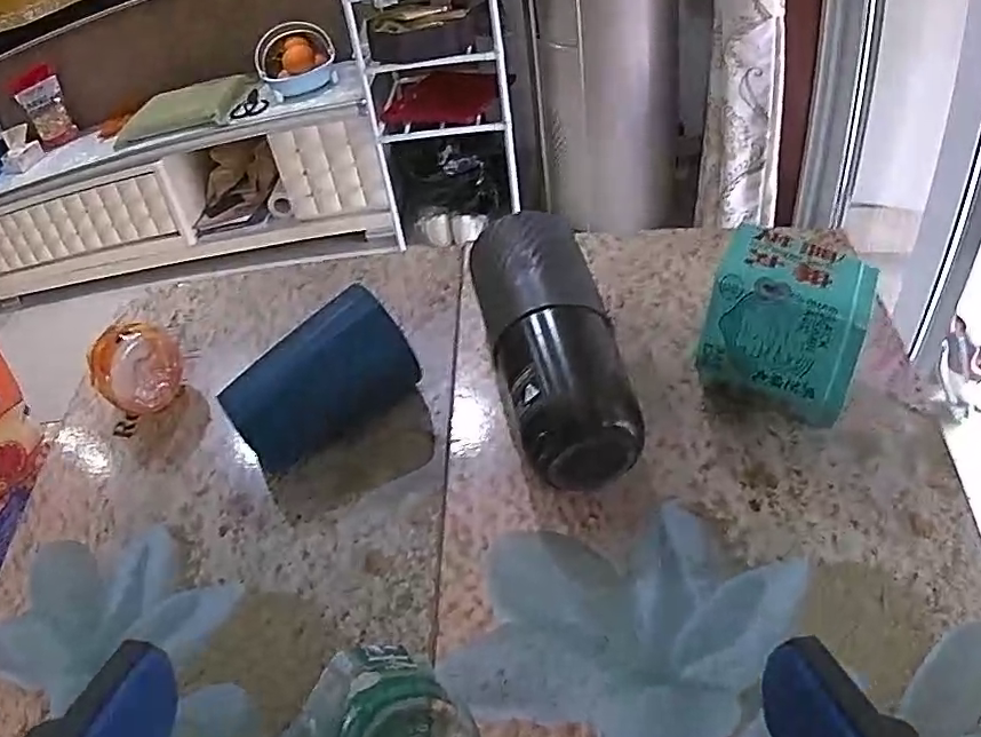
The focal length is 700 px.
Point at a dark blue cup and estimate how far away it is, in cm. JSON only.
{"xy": [342, 369], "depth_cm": 41.5}
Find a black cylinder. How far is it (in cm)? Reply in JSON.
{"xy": [571, 399], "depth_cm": 36.2}
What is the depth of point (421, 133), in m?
1.54
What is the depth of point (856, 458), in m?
0.39
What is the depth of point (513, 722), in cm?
32.3
